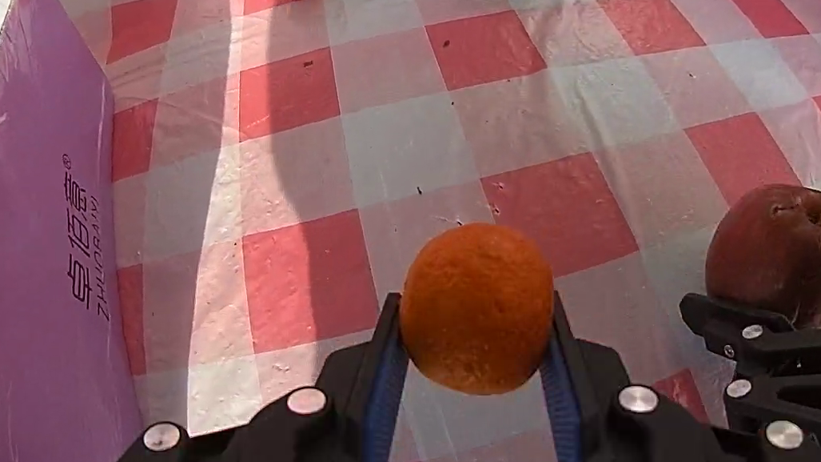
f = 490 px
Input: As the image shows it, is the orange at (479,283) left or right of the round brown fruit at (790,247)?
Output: left
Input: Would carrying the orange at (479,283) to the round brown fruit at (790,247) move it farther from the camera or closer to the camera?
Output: farther
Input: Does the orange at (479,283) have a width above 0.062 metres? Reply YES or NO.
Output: NO
